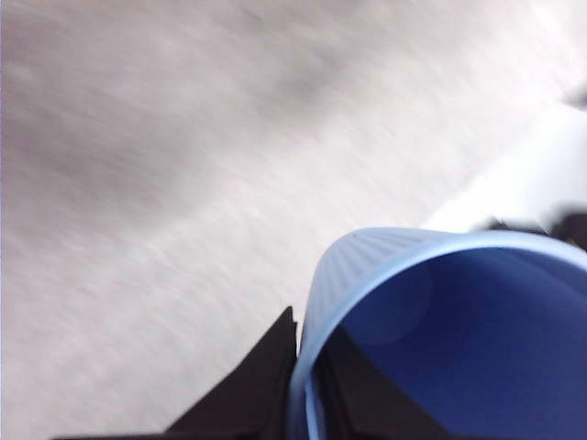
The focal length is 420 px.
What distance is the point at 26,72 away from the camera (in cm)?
20.9

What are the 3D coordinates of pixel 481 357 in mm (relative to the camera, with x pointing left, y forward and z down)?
(-62, 148, 49)

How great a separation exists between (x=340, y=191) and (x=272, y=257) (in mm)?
87

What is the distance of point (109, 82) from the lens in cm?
23.4

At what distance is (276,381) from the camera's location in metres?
0.083

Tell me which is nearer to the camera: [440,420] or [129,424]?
[440,420]

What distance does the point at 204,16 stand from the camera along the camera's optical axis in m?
0.265

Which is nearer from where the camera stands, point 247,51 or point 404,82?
point 247,51

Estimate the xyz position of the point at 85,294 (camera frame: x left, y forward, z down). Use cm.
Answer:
(12.5, 24.0, 4.3)

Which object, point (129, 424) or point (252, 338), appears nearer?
point (129, 424)

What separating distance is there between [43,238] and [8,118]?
6.3cm

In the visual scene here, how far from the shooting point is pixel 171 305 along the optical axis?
27.3cm

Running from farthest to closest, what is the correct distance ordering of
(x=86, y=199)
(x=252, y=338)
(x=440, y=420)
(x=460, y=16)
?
1. (x=460, y=16)
2. (x=252, y=338)
3. (x=86, y=199)
4. (x=440, y=420)

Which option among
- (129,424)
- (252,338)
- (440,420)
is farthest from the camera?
(252,338)

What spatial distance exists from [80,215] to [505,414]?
0.730ft

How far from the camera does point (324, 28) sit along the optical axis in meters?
0.328

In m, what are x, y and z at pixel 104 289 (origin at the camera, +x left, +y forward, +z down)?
(0.118, 0.245, 0.041)

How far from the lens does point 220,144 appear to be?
11.11 inches

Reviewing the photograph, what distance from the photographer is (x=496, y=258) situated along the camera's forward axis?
141 mm

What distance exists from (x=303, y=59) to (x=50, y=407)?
0.922ft

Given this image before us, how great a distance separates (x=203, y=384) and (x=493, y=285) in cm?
22.2

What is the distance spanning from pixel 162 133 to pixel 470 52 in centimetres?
36.5

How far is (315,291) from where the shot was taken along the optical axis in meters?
0.130
